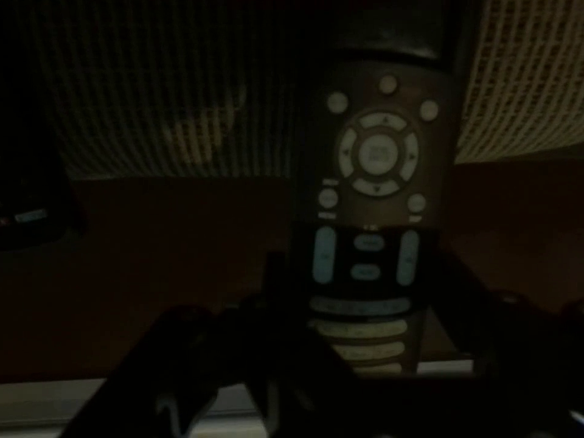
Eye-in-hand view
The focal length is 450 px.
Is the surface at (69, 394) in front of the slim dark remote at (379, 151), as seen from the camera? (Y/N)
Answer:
N
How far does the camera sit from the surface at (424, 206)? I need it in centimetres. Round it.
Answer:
14 cm
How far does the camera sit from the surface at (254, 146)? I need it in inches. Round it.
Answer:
7 in
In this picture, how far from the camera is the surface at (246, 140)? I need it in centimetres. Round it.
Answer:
18 cm
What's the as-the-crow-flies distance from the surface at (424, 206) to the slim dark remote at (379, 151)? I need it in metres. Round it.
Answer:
0.02 m
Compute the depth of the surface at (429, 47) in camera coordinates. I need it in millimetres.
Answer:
123 mm
